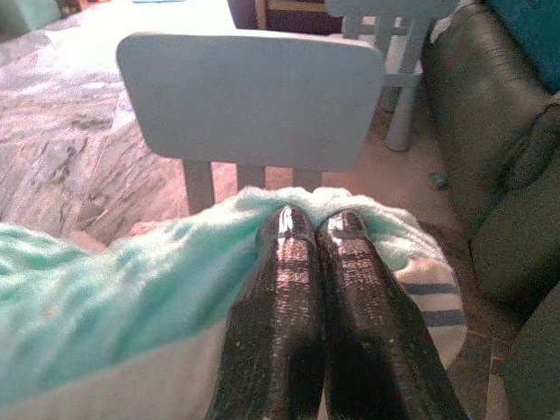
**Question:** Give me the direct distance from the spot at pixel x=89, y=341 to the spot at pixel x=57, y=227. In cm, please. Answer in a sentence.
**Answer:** As the crow flies, the spot at pixel x=89, y=341 to the spot at pixel x=57, y=227 is 118.6 centimetres.

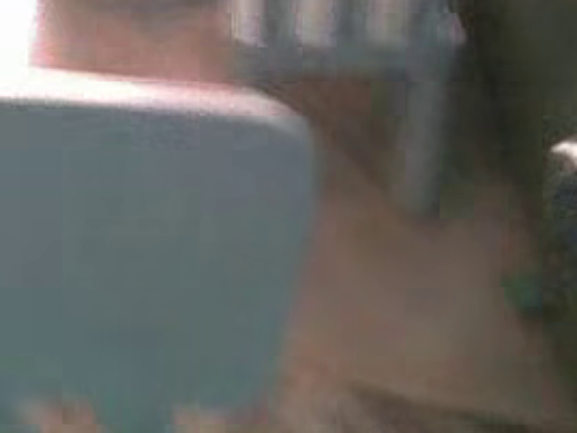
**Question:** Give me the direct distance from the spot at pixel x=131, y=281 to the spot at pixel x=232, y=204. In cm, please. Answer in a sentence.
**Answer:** As the crow flies, the spot at pixel x=131, y=281 to the spot at pixel x=232, y=204 is 7.4 centimetres.

